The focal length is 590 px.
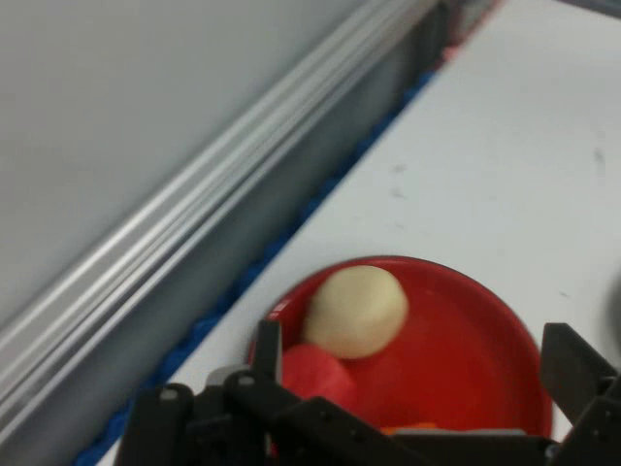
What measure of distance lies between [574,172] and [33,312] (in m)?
0.549

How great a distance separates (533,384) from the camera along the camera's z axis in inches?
18.76

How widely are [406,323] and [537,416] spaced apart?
0.420 feet

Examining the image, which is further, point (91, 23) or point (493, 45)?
point (493, 45)

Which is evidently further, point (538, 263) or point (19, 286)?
point (538, 263)

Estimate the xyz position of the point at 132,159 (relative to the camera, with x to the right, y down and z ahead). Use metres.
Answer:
(-0.160, -0.065, 0.527)

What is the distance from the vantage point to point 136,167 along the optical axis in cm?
53.5

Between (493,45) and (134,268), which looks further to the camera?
(493,45)

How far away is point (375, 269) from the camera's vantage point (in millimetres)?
511

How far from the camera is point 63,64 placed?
0.423 m

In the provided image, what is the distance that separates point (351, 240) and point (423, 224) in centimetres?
7.6

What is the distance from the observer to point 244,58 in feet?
1.956

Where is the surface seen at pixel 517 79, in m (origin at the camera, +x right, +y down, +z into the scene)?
(0.256, -0.190, 0.733)

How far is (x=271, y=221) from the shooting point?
71.8 centimetres

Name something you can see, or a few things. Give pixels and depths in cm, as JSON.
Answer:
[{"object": "red plate", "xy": [466, 340], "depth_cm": 51.7}]

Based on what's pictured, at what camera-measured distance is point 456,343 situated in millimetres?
516

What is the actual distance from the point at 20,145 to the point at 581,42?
0.686 m

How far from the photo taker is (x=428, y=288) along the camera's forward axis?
1.772 feet
